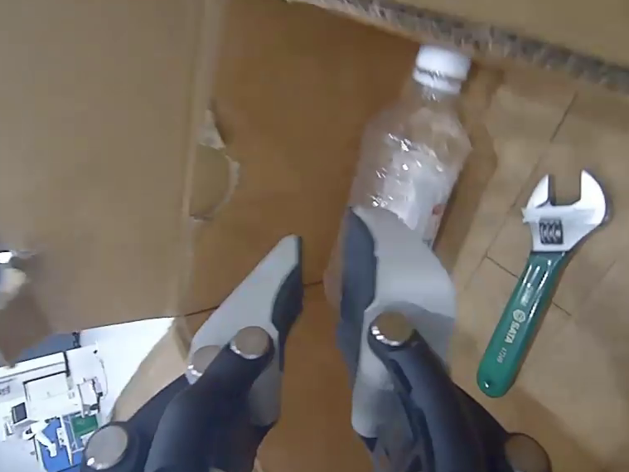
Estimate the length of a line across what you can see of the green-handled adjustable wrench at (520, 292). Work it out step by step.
Real span ~ 13.4 cm
Endpoints: (479, 365), (588, 172)
Span in the image = sqrt((588 - 479)**2 + (365 - 172)**2) = 222 px
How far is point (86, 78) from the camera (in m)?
0.188
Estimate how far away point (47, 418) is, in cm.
533.0
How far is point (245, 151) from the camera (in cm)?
25.0
